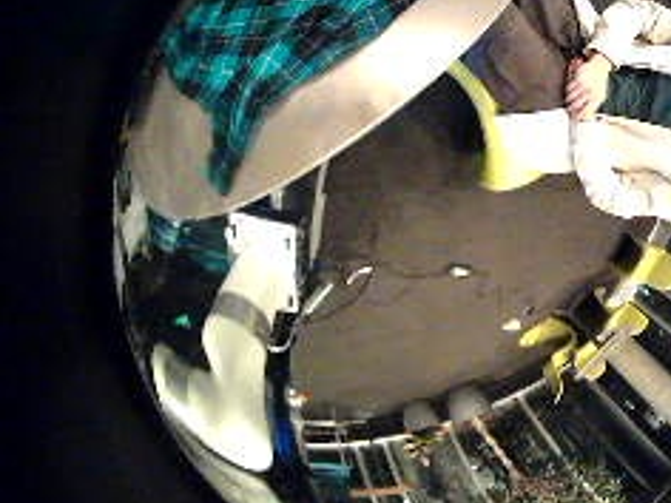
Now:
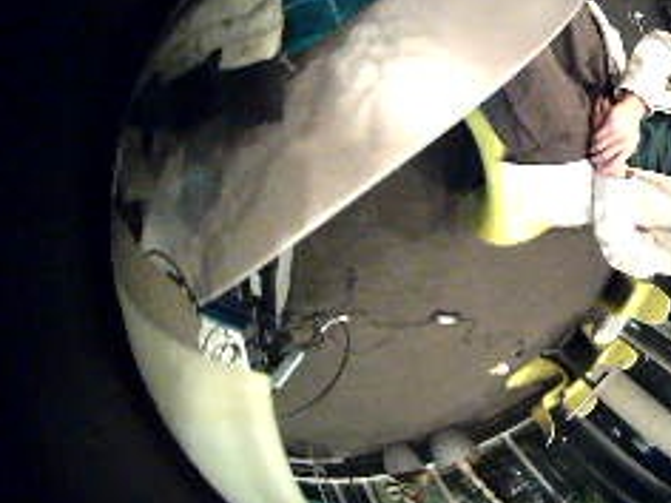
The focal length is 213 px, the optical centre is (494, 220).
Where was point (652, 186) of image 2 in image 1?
[622, 129]
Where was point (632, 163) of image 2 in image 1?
[603, 110]
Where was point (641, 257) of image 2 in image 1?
[619, 196]
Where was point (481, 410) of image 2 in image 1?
[496, 368]
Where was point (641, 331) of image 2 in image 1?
[652, 297]
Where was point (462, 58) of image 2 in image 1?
[434, 46]
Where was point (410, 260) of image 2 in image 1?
[426, 214]
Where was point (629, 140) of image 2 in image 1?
[597, 90]
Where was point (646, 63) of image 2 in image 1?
[612, 25]
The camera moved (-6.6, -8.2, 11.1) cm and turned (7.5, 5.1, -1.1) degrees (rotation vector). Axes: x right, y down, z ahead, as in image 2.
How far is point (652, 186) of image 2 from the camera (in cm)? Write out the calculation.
Same point in image 1: (622, 129)
Lens distortion: too large to triangulate
Depth by eye ≈ 39.6 cm
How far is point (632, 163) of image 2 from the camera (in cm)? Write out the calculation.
Same point in image 1: (603, 110)
Lens distortion: too large to triangulate
Depth by eye ≈ 41.5 cm
